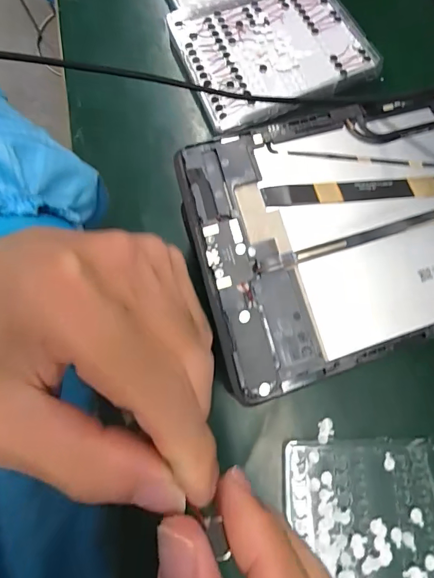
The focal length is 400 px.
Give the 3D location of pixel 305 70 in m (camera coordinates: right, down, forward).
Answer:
(0.106, -0.261, 0.408)

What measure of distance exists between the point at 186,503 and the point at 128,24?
52.4 cm

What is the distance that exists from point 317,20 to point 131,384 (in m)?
0.485

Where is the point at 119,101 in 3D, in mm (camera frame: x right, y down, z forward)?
(-107, -218, 424)

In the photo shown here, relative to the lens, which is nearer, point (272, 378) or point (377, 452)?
point (272, 378)

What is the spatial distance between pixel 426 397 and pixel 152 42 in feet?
1.599

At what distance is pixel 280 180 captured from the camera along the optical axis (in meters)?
0.234

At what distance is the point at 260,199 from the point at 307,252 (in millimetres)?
43

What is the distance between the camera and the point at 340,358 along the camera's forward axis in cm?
21.8

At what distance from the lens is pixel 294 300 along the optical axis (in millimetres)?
221

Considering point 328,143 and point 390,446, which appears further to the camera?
point 390,446

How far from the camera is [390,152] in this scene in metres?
0.234

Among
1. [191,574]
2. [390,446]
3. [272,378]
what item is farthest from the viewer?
[390,446]

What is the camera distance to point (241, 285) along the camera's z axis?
22.6 cm

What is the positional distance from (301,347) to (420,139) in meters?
0.157

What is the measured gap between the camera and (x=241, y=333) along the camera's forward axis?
220 mm

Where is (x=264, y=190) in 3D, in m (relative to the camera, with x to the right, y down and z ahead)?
(0.031, -0.064, 0.234)

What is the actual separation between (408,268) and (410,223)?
2.7cm

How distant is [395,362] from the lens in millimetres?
372

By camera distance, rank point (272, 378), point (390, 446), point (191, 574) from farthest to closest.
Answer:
1. point (390, 446)
2. point (272, 378)
3. point (191, 574)

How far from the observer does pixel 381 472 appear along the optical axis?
37.1cm

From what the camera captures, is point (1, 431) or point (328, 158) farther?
point (328, 158)

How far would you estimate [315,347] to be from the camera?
0.715 feet
